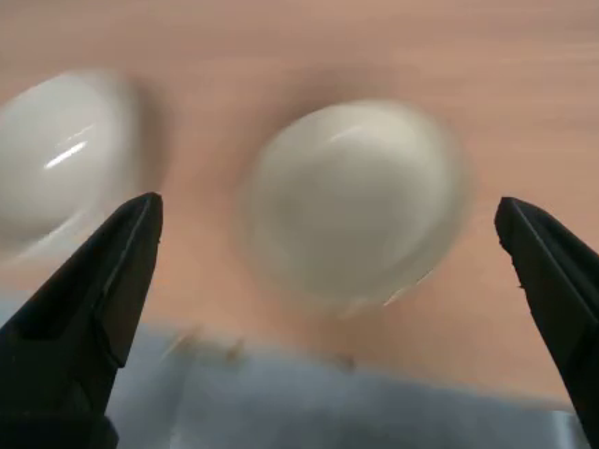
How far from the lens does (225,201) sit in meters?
0.33

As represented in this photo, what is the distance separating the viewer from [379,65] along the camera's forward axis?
34.1 centimetres

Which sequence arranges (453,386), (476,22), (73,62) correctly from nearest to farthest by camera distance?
1. (453,386)
2. (476,22)
3. (73,62)

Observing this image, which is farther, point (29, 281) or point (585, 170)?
point (29, 281)

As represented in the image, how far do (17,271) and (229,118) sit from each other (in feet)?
0.70

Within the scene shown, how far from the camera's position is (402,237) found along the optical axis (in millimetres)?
272

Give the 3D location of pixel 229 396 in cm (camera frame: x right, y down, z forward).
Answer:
(-15.6, 38.5, 100.9)

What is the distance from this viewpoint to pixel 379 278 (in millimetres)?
266

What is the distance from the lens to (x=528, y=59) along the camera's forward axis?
0.30 meters

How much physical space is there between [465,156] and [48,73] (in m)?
0.45

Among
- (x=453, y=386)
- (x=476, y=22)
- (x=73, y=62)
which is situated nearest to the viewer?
(x=453, y=386)

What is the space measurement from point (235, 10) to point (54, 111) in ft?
0.64

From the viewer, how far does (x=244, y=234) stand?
0.31 meters

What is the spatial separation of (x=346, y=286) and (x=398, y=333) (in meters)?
0.04

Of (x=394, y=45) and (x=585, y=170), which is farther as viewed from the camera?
(x=394, y=45)

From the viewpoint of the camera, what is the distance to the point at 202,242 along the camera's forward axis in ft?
1.04

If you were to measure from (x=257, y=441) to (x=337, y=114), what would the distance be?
84.5cm

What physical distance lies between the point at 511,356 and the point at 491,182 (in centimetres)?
10.3

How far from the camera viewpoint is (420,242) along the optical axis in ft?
0.88

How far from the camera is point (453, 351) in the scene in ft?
0.77

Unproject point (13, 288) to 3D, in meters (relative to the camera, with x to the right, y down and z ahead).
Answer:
(-0.228, 0.051, 0.356)

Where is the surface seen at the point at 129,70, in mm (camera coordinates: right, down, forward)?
(-167, -152, 438)

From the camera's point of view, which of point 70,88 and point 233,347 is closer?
point 233,347
